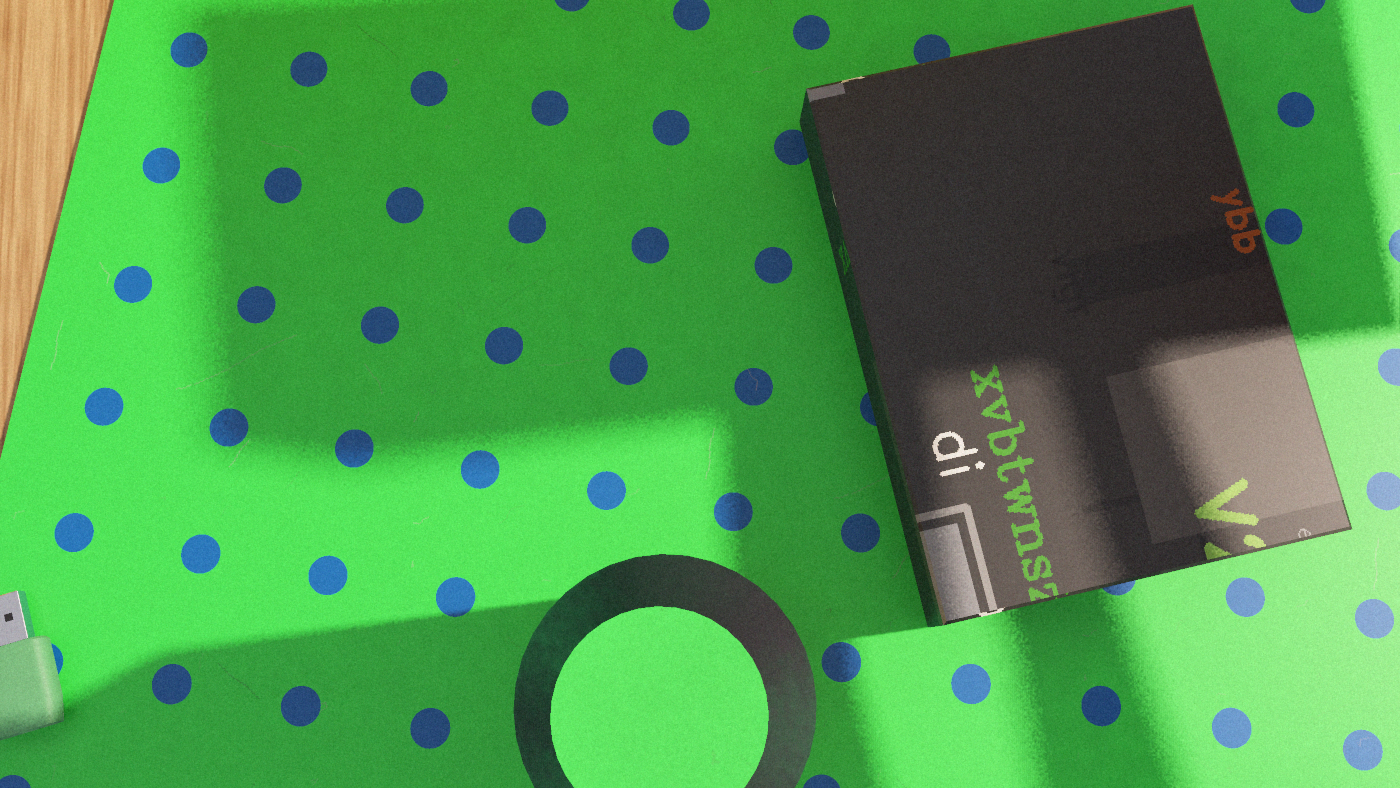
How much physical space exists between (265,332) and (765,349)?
0.409 ft

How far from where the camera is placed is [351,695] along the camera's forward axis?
364mm

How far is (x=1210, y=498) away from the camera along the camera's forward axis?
1.143 ft

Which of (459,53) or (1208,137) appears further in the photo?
(459,53)

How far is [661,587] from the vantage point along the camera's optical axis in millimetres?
243

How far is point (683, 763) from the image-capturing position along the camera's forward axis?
0.21m

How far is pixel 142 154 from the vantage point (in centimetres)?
38.7

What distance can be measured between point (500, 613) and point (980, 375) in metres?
0.13

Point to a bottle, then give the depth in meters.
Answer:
[665,683], 0.209 meters

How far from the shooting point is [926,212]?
0.36 m

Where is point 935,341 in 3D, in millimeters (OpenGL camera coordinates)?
(55, 12, -354)

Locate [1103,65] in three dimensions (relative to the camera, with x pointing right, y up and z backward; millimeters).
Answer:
(97, 79, -366)

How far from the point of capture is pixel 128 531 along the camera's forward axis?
0.37 metres

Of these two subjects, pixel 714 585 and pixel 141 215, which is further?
pixel 141 215

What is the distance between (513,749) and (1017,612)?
4.94 inches

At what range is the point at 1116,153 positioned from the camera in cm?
36.3

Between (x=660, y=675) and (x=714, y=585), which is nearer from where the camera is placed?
(x=660, y=675)

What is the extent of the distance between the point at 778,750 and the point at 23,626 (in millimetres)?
210
